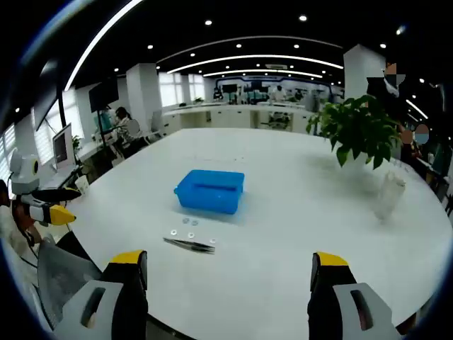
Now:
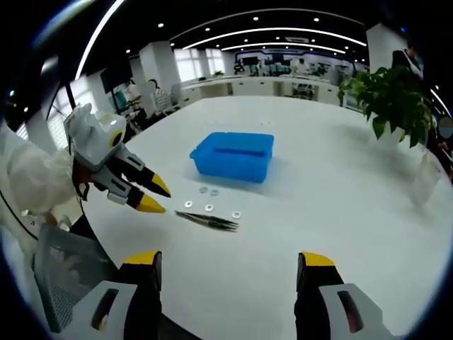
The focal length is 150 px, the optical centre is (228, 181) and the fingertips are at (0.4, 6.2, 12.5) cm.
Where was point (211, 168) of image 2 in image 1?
[192, 202]
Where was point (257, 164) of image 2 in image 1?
[230, 198]
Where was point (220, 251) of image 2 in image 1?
[202, 268]
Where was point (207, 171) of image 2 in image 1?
[188, 205]
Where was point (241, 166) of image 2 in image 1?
[216, 200]
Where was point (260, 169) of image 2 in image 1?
[232, 203]
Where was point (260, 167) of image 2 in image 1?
[233, 201]
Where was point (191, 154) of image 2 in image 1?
[175, 190]
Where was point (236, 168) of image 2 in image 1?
[212, 202]
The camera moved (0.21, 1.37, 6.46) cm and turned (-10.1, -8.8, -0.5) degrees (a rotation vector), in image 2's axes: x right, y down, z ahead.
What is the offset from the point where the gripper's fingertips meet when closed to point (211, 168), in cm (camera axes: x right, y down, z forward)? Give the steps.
Match in image 1: (192, 202)
Lens distortion: small
Corrected for the turn = (192, 202) rotated by (10.1, 8.8, 0.5) degrees = (216, 175)
Disparity in y = 175 - 168 = 7 px, too small to triangulate
Estimated depth ≈ 32.3 cm
Right of the camera = (x - centre x) * depth / focal length = (211 - 228) * 32.3 / 150 = -3.7 cm
Down from the camera = (y - centre y) * depth / focal length = (168 - 181) * 32.3 / 150 = -2.8 cm
From the fingertips = (right, down, depth) - fingertips = (-3.7, -2.8, 32.3) - (0.4, 6.2, 12.5) = (-4.1, -9.0, 19.8) cm
Is that point where the fingertips would close? no
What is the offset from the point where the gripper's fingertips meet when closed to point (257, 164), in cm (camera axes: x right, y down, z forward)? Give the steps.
Match in image 1: (230, 198)
Lens distortion: small
Corrected for the turn = (230, 198) rotated by (10.1, 8.8, 0.5) degrees = (253, 172)
Disparity in y = 172 - 164 = 8 px, too small to triangulate
Estimated depth ≈ 26.9 cm
Right of the camera = (x - centre x) * depth / focal length = (257 - 228) * 26.9 / 150 = 5.2 cm
Down from the camera = (y - centre y) * depth / focal length = (164 - 181) * 26.9 / 150 = -3.0 cm
From the fingertips = (right, down, depth) - fingertips = (5.2, -3.0, 26.9) - (0.4, 6.2, 12.5) = (4.8, -9.2, 14.4) cm
Is that point where the fingertips would close? no
